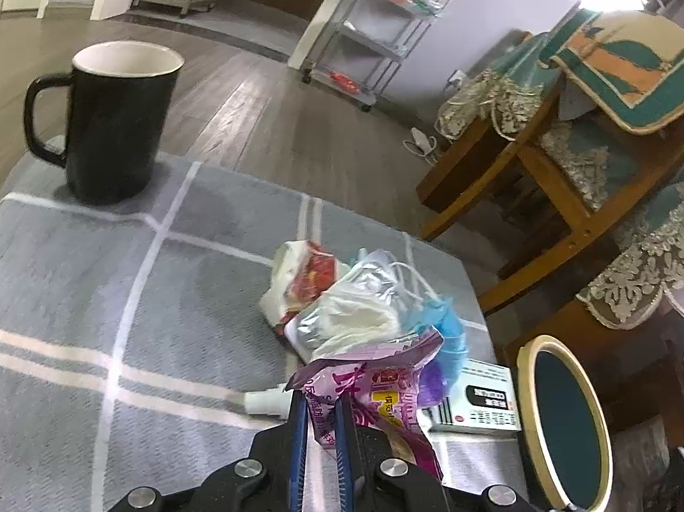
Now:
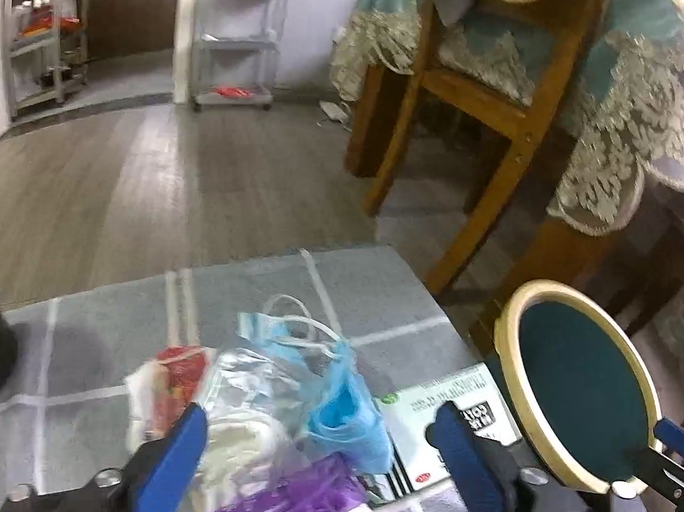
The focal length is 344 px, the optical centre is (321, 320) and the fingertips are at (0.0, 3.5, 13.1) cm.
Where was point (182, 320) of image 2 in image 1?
[309, 231]
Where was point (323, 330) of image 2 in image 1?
[423, 285]
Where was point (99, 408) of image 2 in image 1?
[221, 261]
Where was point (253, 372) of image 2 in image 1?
[383, 284]
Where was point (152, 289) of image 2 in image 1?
[289, 197]
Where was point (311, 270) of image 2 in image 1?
[407, 248]
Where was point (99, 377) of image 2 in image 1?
[228, 238]
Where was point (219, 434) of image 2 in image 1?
[356, 311]
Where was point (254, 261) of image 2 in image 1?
[369, 219]
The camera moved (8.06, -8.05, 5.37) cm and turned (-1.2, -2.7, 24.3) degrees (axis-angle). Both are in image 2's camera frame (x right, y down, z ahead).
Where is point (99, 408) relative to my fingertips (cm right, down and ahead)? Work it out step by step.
In image 1: (221, 261)
Lens distortion: too large to triangulate
Depth by eye: about 20.1 cm
Right of the camera: about -15.8 cm
Down from the camera: about 6.2 cm
From the fingertips = (right, down, depth) - fingertips = (-15.8, 6.2, 20.1) - (0.0, 3.5, 13.1) = (-15.8, 2.7, 7.0) cm
Between the fingers? no
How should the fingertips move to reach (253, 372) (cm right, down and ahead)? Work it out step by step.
In image 1: (383, 284)
Lens distortion: small
With the camera's turn undone = (383, 284) rotated by (1.2, 2.7, -24.3) degrees = (377, 251)
Shift in x = 377 - 253 = 124 px
Pixels from centre = 377 - 321 = 56 px
Depth = (focal length * move right - pixels from centre * move ahead) / shift = (344 * 8.06 - 56 * 5.37) / 124 = (2772.64 - 300.72) / 124 = 2471.92 / 124 = 19.9 cm
Right of the camera: about -4.1 cm
Down from the camera: about 3.1 cm
From the fingertips = (right, down, depth) - fingertips = (-4.1, 3.1, 19.9) - (0.0, 3.5, 13.1) = (-4.1, -0.4, 6.8) cm
Between the fingers? no
